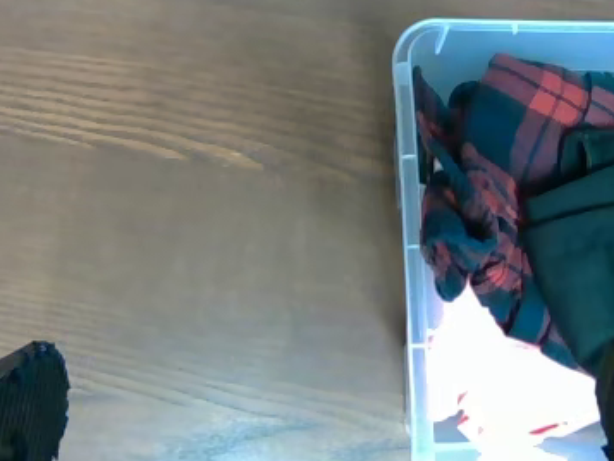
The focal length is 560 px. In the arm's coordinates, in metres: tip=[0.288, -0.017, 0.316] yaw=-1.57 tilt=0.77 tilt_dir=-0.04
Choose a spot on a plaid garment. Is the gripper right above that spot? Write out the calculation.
Plaid garment: pixel (491, 136)
Spot straight below the gripper: (298, 357)
Offset right in the image ≈ 0.110 m
Offset up in the image ≈ 0.126 m
Image right, in the arm's axes = (cos(yaw), sin(yaw)) = (cos(-1.57), sin(-1.57)) = (0.001, -1.000)
Image up, in the arm's axes = (-sin(yaw), cos(yaw)) = (1.000, 0.001)
Move = offset right * image right + offset up * image up = 0.110 * (0.001, -1.000) + 0.126 * (1.000, 0.001) = (0.126, -0.110) m
Goal = tip + move = (0.288, -0.017) + (0.126, -0.110) = (0.414, -0.127) m
Distance to move = sqrt(0.126^2 + (-0.110)^2) = 0.167 m
Lined up (within 0.02 m)? 0.167 >= 0.02, so no
